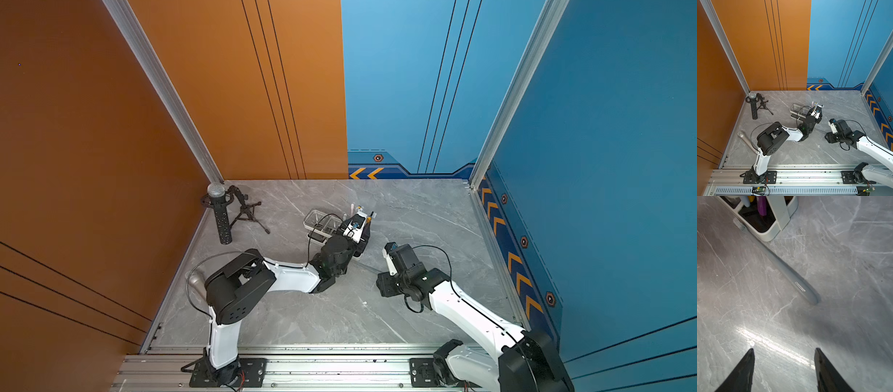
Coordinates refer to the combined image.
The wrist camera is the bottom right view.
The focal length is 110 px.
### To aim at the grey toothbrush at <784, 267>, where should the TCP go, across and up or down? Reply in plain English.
Slide 0.2cm to the left and 4.3cm up.

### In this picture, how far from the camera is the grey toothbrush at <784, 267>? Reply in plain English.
That's 17.1cm.

